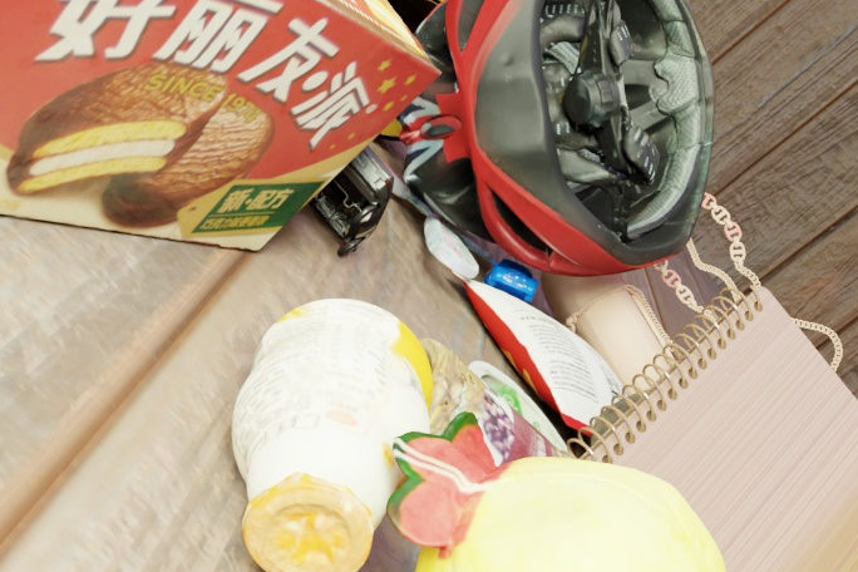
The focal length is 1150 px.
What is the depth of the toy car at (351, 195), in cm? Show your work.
Endpoints: (329, 227), (389, 169)
Actual size ≈ 4.1 cm
Size in the image = √((389 − 329)² + (227 − 169)²) = 83 px
Depth = focal length × actual size / size in the image = 1150 × 4.1 / 83 = 56.8 cm
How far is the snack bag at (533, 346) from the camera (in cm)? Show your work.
Endpoints: (469, 280), (598, 415)
Actual size ≈ 11.9 cm
Size in the image = √((598 − 469)² + (415 − 280)²) = 187 px
Depth = focal length × actual size / size in the image = 1150 × 11.9 / 187 = 73.2 cm
